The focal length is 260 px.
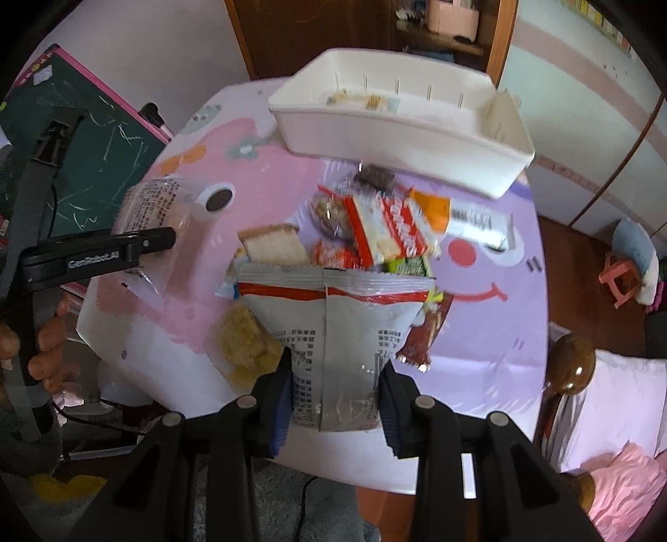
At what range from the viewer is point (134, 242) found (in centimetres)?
11.9

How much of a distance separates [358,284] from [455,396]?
163 mm

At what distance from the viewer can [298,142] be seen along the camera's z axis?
28.7 cm

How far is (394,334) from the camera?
0.097m

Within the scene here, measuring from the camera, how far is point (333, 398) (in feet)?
0.300

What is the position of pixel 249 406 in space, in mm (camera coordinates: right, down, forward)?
(-27, 38, 72)

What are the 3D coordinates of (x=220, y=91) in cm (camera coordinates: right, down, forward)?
(-28.6, -49.0, 45.2)

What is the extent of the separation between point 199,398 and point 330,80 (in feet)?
1.701

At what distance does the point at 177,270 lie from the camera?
0.268 m

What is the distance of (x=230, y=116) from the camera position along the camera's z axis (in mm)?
385

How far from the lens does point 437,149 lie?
22.7 cm

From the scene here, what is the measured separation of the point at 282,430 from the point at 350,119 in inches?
10.75

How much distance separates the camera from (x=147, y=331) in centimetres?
24.4

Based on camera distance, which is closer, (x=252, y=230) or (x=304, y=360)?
(x=304, y=360)

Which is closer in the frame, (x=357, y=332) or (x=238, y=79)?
(x=357, y=332)

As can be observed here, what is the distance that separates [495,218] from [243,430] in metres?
0.287

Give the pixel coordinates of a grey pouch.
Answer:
[334, 334]

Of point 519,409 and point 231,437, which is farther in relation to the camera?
point 519,409
